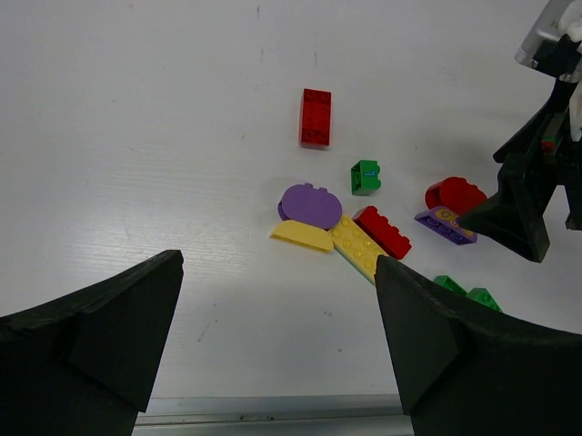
If every pixel's y were replaced by height minus y, which side would the purple brick at (439, 218) land on, right or left?
=> Right
In the camera's view, which direction should the gripper travel to get farther from the small green brick at (366, 182), left or right?
=> Left
After the purple round lego at (312, 206) and the purple brick at (439, 218) trade places, the purple round lego at (312, 206) ends up on which side of where it started in the image, left or right?
=> Right
